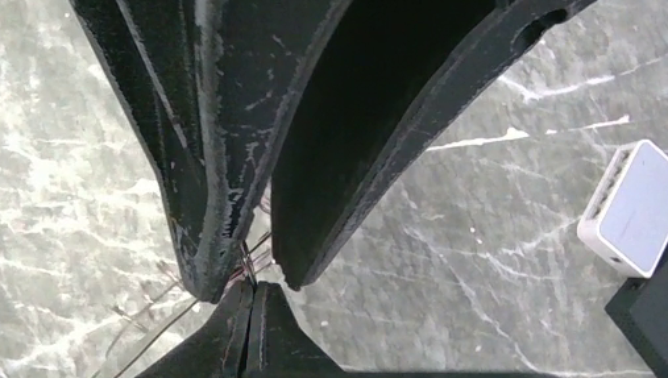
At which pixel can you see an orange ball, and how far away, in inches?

No orange ball visible

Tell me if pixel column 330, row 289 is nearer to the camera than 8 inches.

No

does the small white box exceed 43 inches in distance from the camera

No

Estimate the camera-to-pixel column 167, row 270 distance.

14.8 inches

